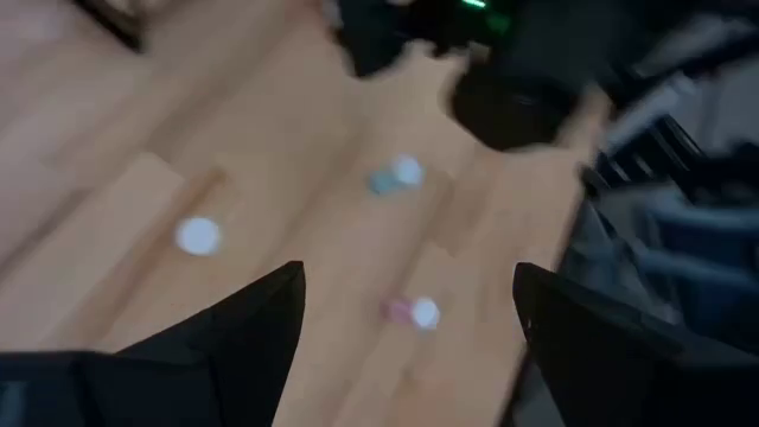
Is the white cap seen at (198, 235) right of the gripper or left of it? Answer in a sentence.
The side of the gripper that the white cap seen at (198, 235) is on is the left.

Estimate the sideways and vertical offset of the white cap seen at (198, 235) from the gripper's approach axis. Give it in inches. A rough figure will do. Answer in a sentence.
The sideways and vertical offset from the gripper's axis to the white cap seen at (198, 235) is 5 inches left and 2 inches down.

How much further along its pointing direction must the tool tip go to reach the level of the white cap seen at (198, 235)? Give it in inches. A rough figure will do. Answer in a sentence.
In the gripper's forward direction, the gap from the tips to the white cap seen at (198, 235) measures 6 inches.

